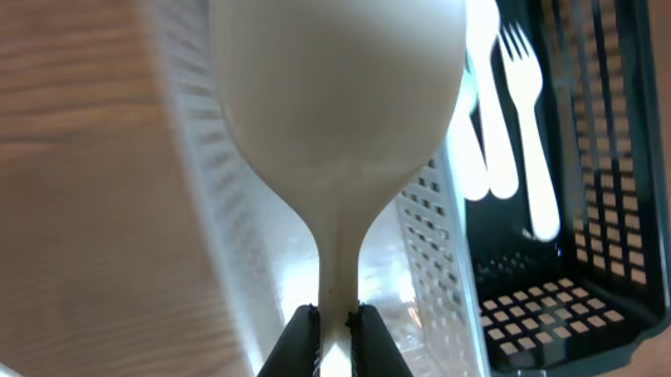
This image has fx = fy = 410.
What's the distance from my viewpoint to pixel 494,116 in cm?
29.0 cm
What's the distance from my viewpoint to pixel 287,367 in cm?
6.4 cm
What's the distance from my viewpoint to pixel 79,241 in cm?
27.8 cm
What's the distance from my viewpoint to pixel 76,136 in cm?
26.7 cm
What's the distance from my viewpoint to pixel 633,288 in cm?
25.9 cm
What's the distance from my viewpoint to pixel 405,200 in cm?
28.4 cm
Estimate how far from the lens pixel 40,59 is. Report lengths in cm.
25.7 cm
